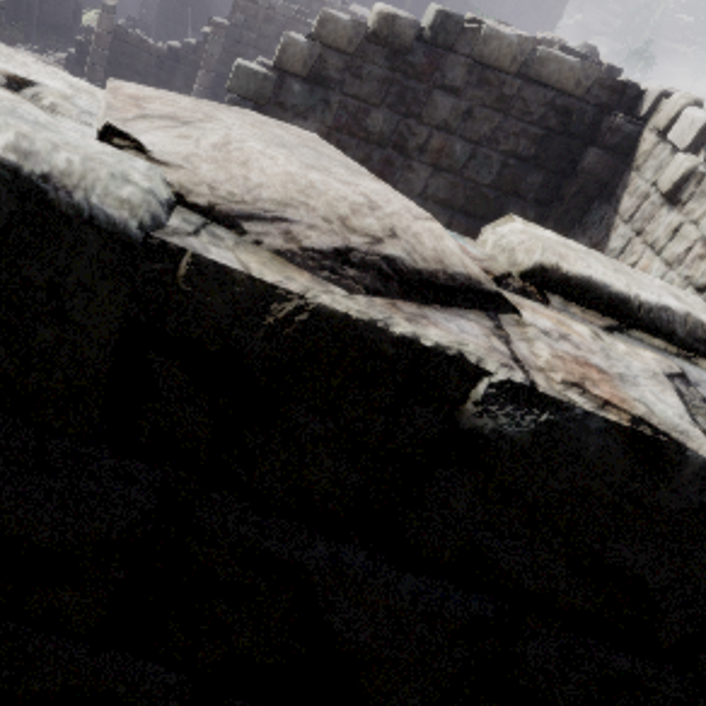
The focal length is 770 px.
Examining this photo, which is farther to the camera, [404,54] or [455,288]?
[404,54]

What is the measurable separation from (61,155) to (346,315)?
0.40 meters

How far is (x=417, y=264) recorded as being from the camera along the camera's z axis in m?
1.19

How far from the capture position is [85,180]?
0.94 metres

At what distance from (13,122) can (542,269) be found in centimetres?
97

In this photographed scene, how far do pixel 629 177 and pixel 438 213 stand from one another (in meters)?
2.27

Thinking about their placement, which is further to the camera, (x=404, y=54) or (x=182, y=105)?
(x=404, y=54)

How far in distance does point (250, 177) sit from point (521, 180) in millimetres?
10039

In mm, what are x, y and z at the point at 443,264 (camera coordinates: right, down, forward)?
(123, -120, 1227)

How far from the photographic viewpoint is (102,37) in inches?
1001

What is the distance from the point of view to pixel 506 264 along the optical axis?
1.57m

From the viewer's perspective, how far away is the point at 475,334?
115cm

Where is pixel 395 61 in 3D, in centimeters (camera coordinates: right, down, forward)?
(39, -337, 1015)

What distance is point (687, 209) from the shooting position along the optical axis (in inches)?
331

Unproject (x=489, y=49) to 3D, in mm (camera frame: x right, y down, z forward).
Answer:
(1465, -3412, 10098)

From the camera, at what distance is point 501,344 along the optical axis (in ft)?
3.83

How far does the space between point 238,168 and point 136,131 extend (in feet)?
0.50

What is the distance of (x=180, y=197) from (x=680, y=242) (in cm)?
790

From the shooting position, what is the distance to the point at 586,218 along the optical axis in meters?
10.5

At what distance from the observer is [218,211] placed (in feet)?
3.58
